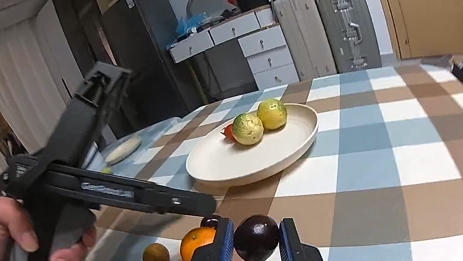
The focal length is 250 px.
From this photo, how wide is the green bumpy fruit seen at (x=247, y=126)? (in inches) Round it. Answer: around 2 in
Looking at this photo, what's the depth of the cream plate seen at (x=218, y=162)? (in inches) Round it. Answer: around 14 in
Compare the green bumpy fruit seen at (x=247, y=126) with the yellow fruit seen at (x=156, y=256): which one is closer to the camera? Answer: the yellow fruit
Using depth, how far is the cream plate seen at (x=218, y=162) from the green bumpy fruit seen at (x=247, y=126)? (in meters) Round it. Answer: around 0.07 m
